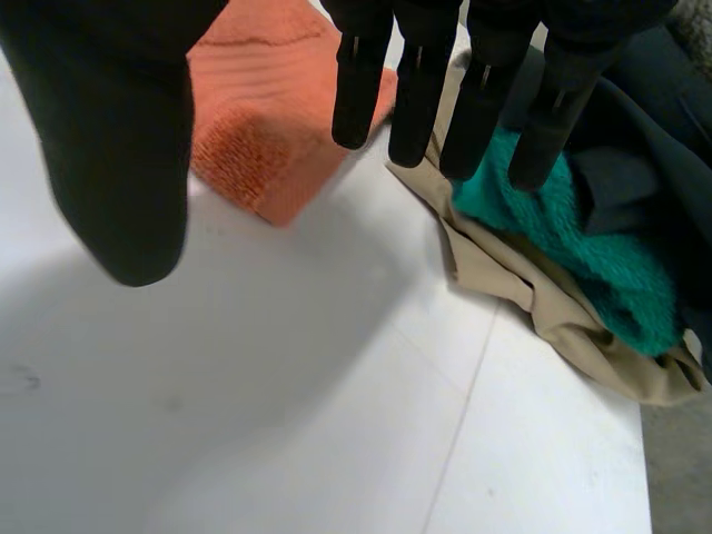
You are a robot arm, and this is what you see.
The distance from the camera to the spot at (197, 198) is 163 mm.
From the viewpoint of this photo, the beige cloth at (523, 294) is 227 mm away.
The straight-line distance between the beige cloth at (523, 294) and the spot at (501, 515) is 105 mm.
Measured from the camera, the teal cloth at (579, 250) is 204 mm away.
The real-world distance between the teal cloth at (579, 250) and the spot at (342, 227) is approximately 112 mm.
